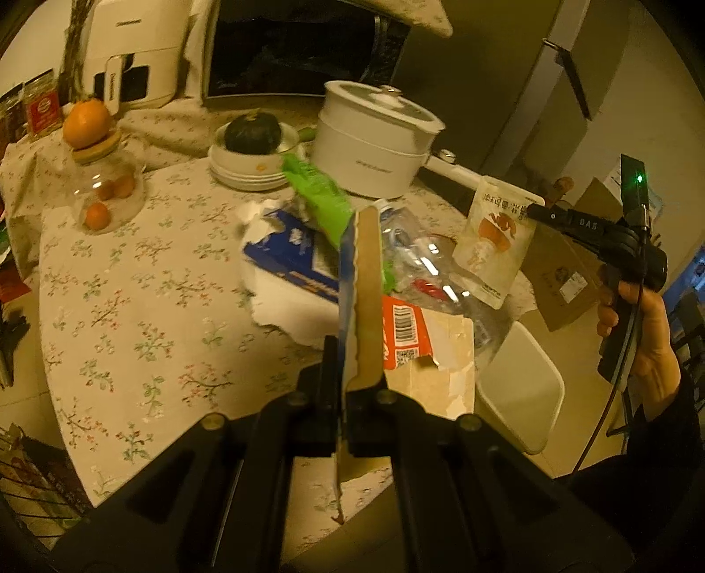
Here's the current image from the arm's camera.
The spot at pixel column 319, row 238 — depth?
11.9 in
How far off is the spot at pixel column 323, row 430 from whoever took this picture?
2.9 in
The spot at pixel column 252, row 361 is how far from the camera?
10.0 in
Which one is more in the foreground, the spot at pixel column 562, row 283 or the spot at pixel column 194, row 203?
the spot at pixel column 194, row 203
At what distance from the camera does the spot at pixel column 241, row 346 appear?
10.3 in
